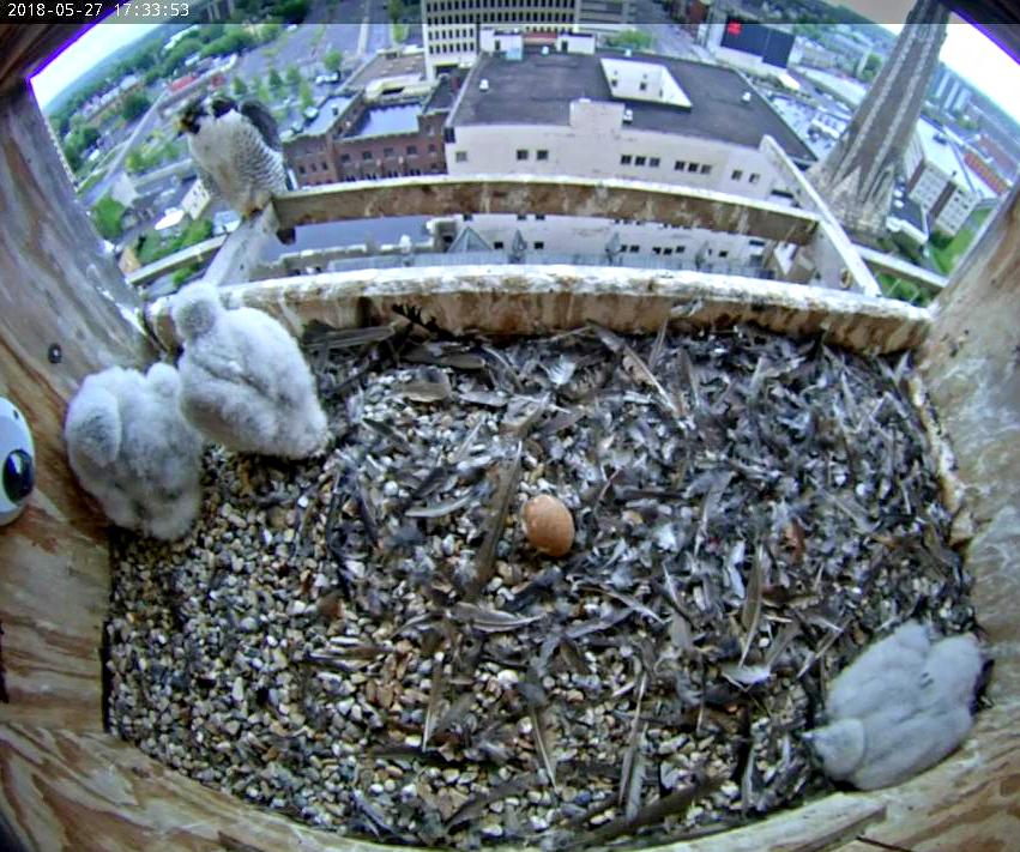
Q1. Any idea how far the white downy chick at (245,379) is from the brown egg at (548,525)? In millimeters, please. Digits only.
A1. 279

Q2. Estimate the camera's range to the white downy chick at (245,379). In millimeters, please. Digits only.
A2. 602

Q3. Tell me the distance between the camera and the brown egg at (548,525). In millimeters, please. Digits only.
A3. 615

